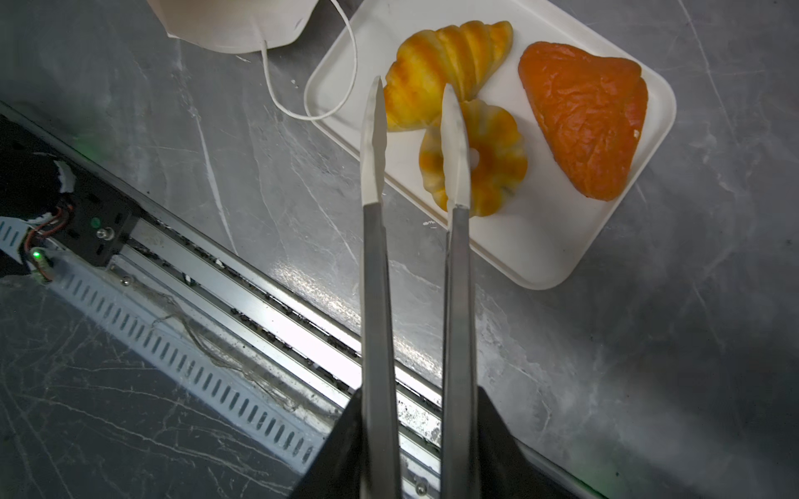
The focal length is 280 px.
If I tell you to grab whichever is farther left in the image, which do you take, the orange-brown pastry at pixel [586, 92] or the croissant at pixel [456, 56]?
the croissant

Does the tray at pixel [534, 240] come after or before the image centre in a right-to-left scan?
before

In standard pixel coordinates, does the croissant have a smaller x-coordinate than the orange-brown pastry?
yes

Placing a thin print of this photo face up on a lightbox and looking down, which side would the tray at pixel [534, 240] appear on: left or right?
right

